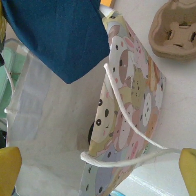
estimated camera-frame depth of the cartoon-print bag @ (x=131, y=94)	18.2 cm.
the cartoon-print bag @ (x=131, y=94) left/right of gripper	Right.
